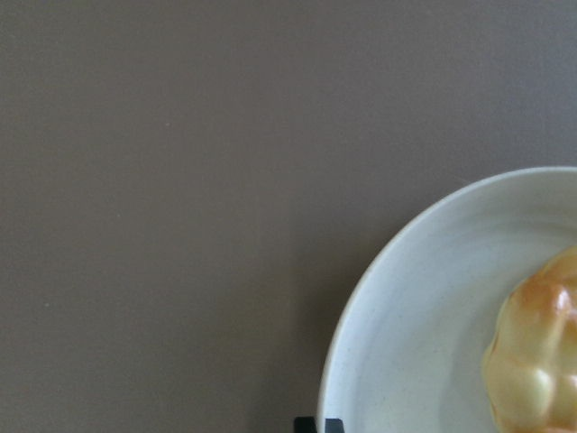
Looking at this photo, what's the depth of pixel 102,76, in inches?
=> 6.5 inches.
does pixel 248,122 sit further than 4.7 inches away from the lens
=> Yes.
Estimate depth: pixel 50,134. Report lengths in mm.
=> 163 millimeters.
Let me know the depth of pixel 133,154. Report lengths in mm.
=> 165 millimeters.
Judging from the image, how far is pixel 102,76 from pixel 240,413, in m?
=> 0.143 meters.
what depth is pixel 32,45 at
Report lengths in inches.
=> 6.4 inches.
